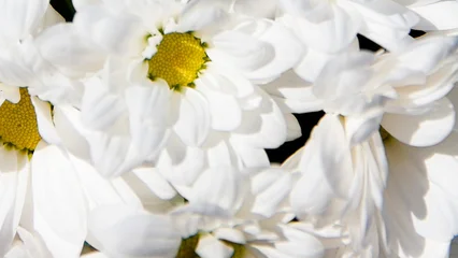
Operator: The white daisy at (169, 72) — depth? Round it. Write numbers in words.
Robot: thirty-one centimetres
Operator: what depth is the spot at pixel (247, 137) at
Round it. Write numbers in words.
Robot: thirty centimetres
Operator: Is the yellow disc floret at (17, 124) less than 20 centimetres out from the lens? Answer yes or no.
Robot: no
